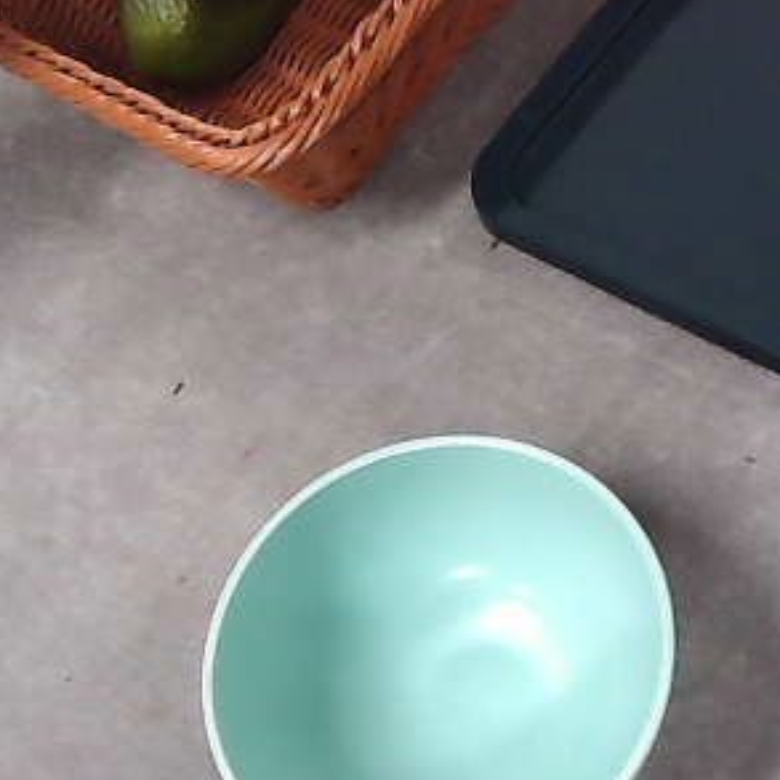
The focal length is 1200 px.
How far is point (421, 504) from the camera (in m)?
0.335
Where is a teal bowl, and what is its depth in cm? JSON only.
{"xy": [440, 664], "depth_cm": 34.8}
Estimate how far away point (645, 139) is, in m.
0.399
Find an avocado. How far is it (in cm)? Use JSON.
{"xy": [195, 27], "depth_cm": 45.1}
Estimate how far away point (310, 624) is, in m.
0.343
